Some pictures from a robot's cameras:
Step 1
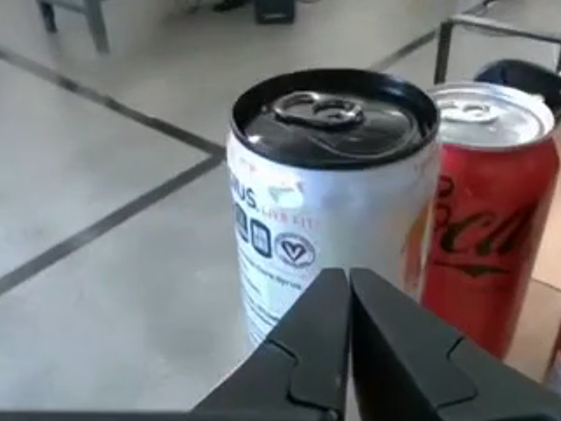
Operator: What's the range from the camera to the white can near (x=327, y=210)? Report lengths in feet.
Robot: 0.4 feet
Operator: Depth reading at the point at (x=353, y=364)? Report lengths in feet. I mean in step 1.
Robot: 0.3 feet
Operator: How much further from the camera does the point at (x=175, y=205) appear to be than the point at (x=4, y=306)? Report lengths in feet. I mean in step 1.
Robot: 1.2 feet
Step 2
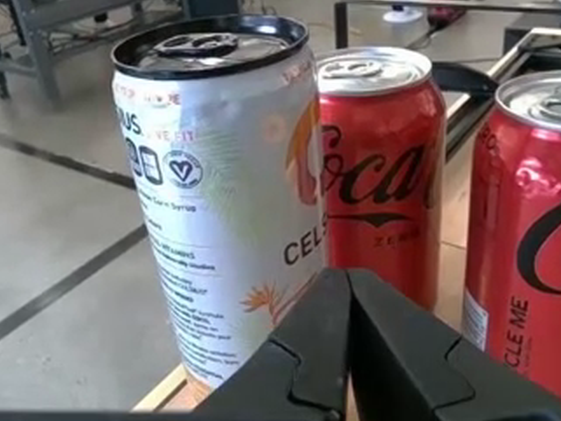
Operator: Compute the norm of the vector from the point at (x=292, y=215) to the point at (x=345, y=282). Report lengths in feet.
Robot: 0.2 feet
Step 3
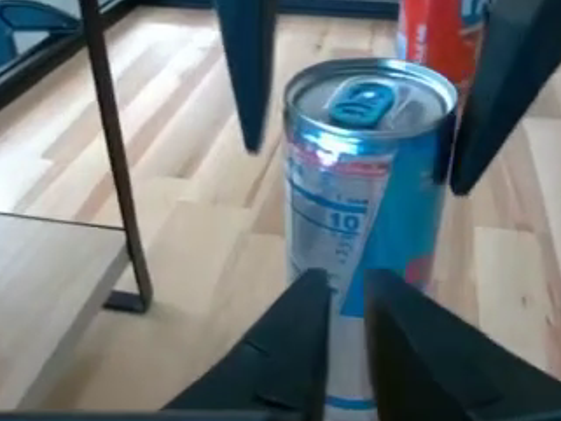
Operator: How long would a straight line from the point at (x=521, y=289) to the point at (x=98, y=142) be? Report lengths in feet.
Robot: 1.0 feet
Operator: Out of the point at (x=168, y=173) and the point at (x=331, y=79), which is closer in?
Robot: the point at (x=331, y=79)
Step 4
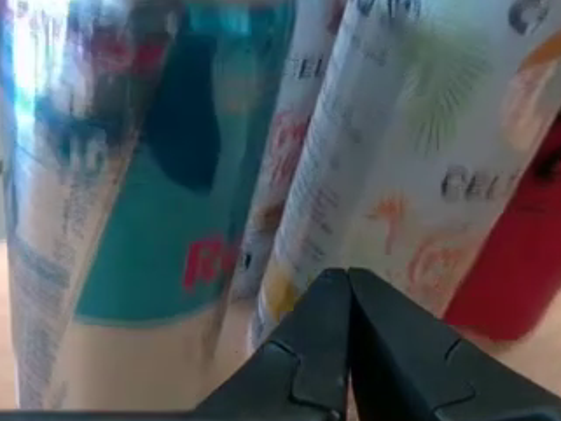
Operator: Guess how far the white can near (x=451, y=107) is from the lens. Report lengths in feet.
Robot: 0.4 feet
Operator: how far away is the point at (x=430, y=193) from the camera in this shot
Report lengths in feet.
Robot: 0.4 feet
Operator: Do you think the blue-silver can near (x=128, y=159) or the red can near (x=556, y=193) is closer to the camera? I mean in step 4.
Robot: the blue-silver can
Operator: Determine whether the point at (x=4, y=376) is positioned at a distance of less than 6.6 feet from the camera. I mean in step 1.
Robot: yes
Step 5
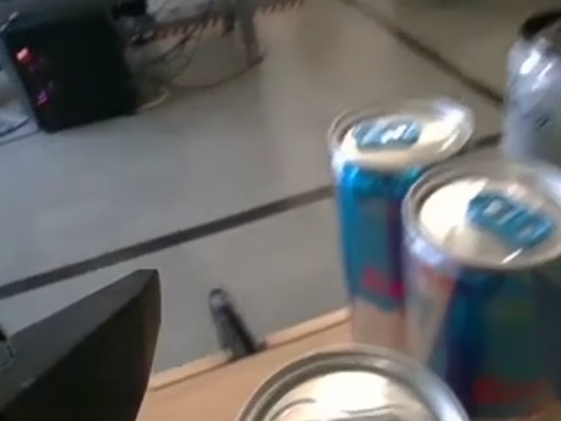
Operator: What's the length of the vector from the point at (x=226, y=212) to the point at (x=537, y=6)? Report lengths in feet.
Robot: 7.5 feet
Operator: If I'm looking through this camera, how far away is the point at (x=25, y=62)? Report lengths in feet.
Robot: 8.3 feet
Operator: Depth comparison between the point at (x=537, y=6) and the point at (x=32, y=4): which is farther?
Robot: the point at (x=537, y=6)
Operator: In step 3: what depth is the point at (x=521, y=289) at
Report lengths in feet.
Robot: 0.9 feet
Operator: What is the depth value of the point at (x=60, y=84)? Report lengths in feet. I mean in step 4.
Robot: 0.3 feet
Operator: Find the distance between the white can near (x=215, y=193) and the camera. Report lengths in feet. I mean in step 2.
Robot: 0.5 feet
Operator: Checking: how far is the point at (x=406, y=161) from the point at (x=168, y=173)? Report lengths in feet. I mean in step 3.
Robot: 0.8 feet
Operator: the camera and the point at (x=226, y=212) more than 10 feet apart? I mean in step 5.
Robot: no
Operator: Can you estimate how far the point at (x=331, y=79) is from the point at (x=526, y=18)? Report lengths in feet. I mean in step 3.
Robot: 0.2 feet
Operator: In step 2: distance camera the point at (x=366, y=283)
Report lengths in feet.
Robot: 0.3 feet
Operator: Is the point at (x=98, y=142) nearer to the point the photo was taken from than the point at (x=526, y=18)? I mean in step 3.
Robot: no
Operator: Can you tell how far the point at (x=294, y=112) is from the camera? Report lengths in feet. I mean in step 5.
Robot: 8.2 feet
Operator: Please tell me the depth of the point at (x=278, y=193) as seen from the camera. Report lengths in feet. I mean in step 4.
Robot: 0.6 feet
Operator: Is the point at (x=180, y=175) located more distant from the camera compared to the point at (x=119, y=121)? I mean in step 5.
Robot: no
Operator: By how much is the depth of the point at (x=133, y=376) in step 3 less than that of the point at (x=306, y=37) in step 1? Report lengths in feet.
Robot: 9.8 feet
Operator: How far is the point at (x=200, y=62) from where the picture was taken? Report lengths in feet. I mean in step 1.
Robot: 9.9 feet
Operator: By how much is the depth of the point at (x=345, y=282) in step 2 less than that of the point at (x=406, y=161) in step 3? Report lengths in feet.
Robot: 0.2 feet
